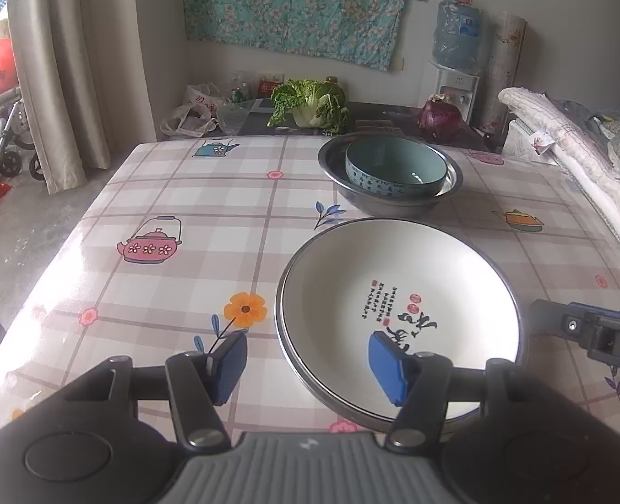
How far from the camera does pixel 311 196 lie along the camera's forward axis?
1.313ft

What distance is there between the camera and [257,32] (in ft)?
5.54

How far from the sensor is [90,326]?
0.25m

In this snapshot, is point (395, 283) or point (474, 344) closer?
point (474, 344)

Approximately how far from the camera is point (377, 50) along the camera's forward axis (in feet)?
5.77

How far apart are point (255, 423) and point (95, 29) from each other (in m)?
1.79

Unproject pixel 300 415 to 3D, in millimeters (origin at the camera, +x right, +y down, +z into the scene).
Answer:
(-6, 111, 212)

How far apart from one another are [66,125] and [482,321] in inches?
63.77

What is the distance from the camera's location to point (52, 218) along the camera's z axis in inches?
45.41

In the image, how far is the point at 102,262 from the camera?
0.31 meters

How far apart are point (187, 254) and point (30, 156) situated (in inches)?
86.01

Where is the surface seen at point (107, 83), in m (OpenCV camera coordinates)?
(-1.006, -0.845, 1.331)

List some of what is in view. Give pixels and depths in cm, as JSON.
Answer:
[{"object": "white plate", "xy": [396, 285], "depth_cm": 28.3}, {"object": "steel basin", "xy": [451, 176], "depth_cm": 37.2}, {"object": "metal plate", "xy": [301, 368], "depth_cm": 20.1}, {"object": "table", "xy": [195, 230], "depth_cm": 35.1}, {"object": "red onion", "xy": [440, 112], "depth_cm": 61.6}, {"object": "cabbage", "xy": [311, 101], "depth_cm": 62.5}]

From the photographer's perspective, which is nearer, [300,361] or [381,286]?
[300,361]

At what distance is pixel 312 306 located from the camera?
10.05 inches

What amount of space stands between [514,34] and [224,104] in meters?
1.73

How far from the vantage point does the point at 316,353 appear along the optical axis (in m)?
0.22

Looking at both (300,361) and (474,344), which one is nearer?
(300,361)
